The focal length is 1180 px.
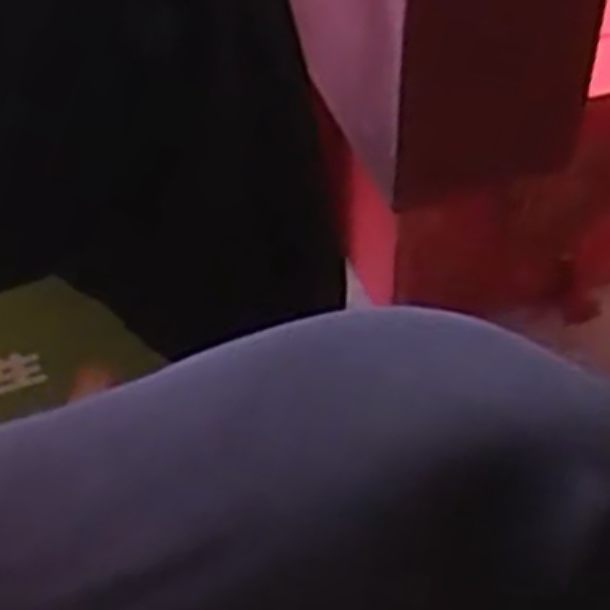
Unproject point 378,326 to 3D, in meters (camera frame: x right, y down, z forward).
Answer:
(0.015, 0.005, 0.241)

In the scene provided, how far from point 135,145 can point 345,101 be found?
0.264 meters

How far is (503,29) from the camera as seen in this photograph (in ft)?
2.296

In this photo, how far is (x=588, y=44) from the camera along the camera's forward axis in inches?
27.29

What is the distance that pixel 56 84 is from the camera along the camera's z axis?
0.479m

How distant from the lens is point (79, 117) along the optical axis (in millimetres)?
490

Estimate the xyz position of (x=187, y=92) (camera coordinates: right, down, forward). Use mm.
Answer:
(-48, -87, 490)

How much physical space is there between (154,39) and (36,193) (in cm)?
8.4

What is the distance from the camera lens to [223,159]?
1.636 ft

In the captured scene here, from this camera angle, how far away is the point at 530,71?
72.5 centimetres

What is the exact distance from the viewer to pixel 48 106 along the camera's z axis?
0.485 m

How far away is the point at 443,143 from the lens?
80.1 cm

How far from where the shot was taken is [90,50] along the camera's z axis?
474mm

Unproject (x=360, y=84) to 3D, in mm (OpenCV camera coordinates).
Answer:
(34, -132, 714)
